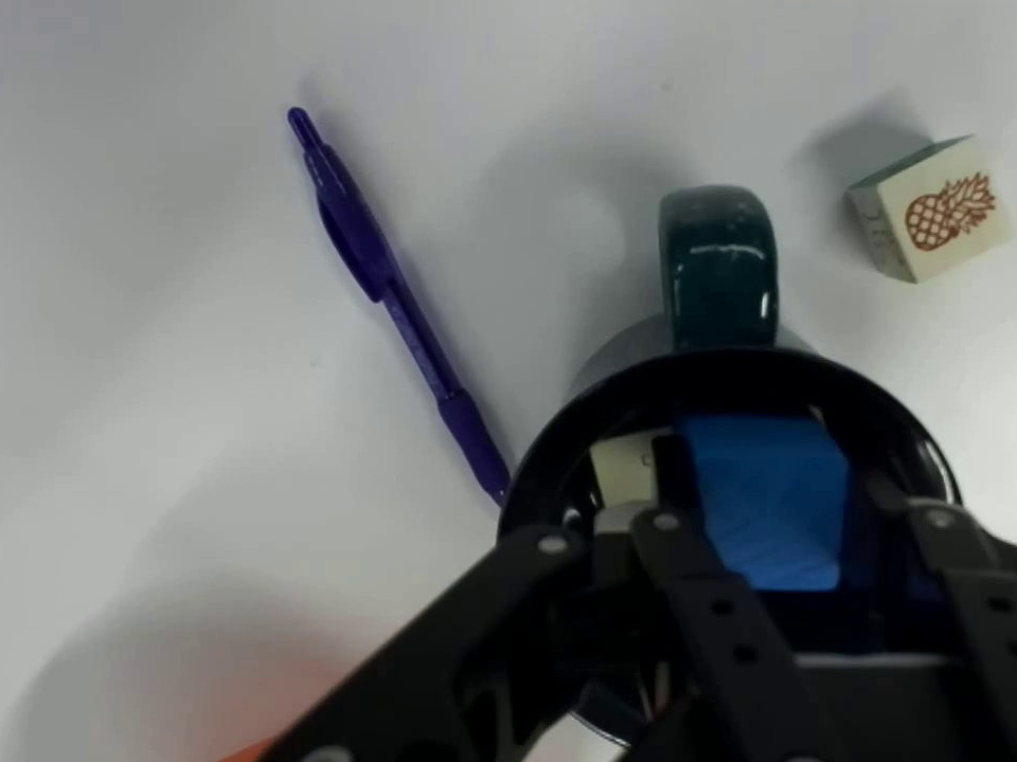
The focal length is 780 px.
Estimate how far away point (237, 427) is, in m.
0.27
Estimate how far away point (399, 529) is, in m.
0.27
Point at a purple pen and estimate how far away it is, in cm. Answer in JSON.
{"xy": [391, 286], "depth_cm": 24.7}
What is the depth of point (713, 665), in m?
0.09
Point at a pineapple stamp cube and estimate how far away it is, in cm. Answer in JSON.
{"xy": [938, 211], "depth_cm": 21.4}
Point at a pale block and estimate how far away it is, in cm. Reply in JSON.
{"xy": [624, 465], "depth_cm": 17.2}
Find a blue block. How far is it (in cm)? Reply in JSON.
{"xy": [767, 475], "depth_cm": 15.1}
